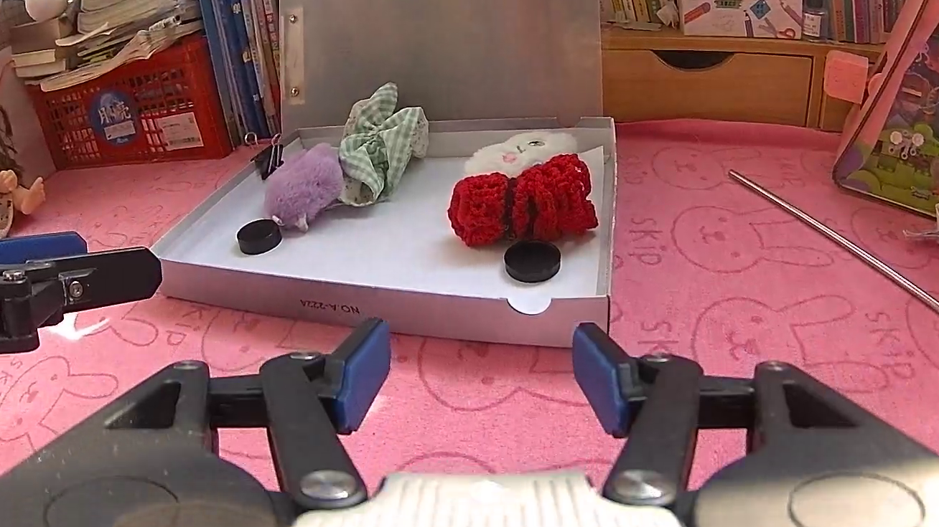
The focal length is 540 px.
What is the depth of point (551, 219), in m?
0.318
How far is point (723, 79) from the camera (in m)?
0.439
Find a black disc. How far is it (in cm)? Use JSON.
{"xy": [530, 262], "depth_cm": 30.9}
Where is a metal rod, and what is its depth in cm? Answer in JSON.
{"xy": [869, 259], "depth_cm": 27.3}
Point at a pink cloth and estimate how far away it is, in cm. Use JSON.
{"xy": [721, 282], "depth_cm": 28.6}
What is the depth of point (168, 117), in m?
0.545
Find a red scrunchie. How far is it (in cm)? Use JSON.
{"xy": [546, 203], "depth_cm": 31.4}
